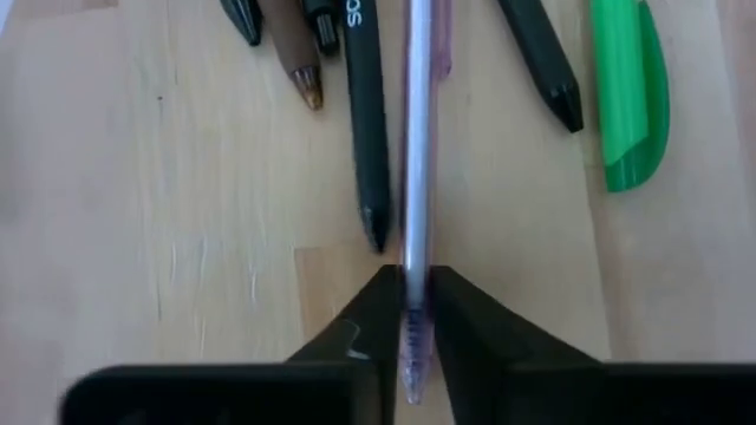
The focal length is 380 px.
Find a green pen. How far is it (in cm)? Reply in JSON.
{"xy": [631, 70], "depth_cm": 9.6}
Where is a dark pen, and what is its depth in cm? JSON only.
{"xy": [369, 155], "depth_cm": 9.4}
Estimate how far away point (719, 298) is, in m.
0.101
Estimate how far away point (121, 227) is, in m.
0.103
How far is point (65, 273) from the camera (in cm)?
10.3
